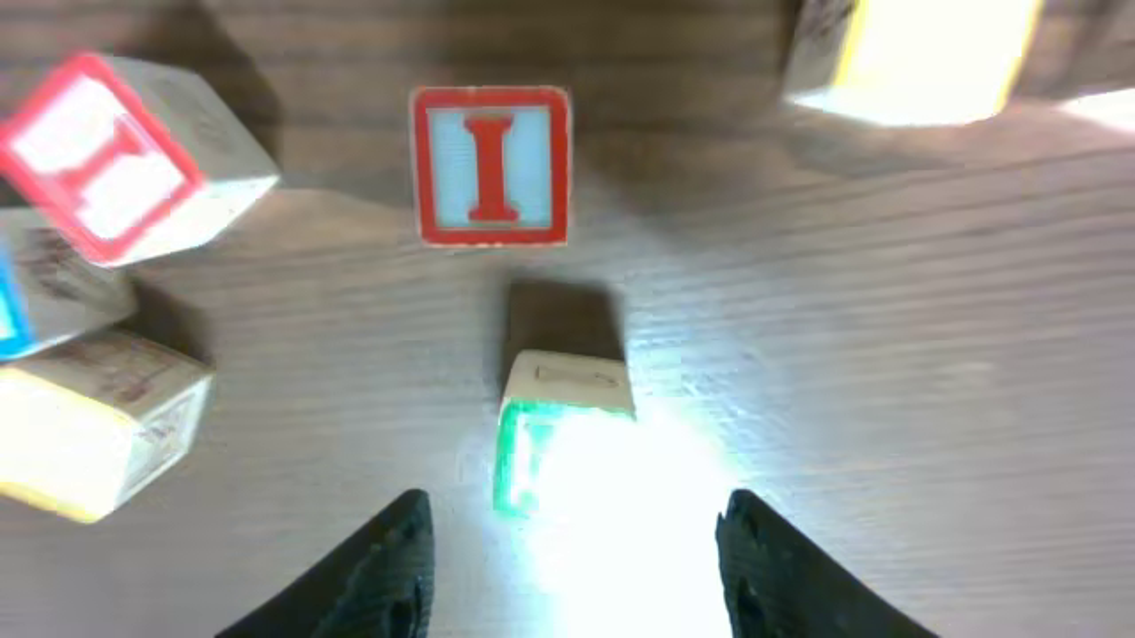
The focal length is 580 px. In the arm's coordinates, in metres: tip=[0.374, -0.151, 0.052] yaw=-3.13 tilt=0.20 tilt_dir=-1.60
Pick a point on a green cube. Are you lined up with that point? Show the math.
Green cube: at (554, 435)
Spot straight below the gripper: (565, 437)
Gap right in the picture ~ -0.002 m
Gap up in the picture ~ 0.000 m
Picture right, in the arm's axes = (cos(yaw), sin(yaw)) = (cos(-3.13), sin(-3.13)) = (-1.000, -0.012)
Picture up, in the arm's axes = (-sin(yaw), cos(yaw)) = (0.012, -1.000)
Move = gap right * picture right + gap up * picture up = -0.002 * (-1.000, -0.012) + 0.000 * (0.012, -1.000) = (0.002, 0.000) m
Goal = tip + move = (0.374, -0.151) + (0.002, 0.000) = (0.376, -0.151) m
Length of the move = sqrt(0.002**2 + 0.000**2) = 0.002 m
Lined up (within 0.02 m)? 0.002 < 0.02, so yes
